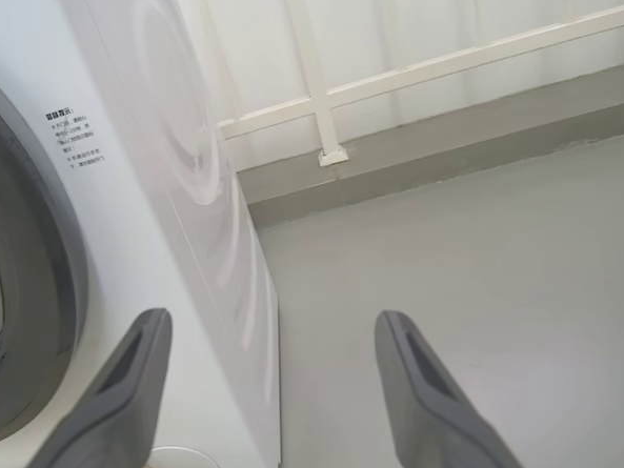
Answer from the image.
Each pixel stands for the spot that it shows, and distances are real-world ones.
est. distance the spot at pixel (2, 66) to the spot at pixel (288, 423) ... 57.1 cm
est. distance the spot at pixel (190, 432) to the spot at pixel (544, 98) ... 125.0 cm
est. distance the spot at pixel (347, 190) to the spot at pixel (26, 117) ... 96.8 cm
